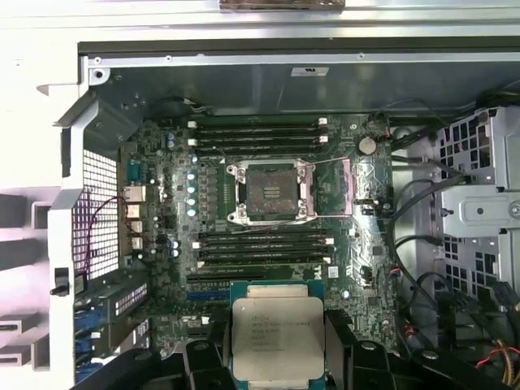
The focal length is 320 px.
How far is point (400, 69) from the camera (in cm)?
25.0
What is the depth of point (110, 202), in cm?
31.7
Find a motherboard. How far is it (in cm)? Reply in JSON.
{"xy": [236, 198], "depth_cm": 37.3}
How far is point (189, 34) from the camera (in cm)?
22.8
